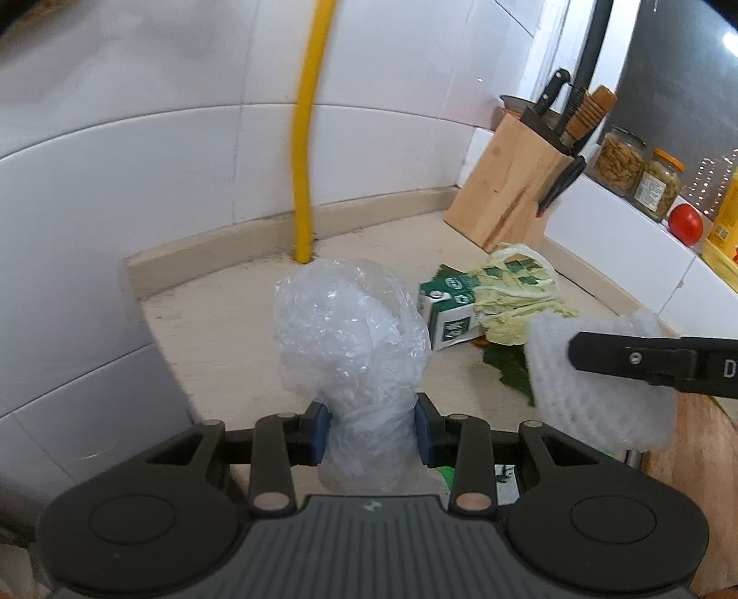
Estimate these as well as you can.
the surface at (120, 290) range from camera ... 27 centimetres
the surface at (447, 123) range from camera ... 48 centimetres
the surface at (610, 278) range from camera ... 48 centimetres
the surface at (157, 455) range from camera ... 7 centimetres
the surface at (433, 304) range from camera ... 28 centimetres
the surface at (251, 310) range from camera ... 30 centimetres
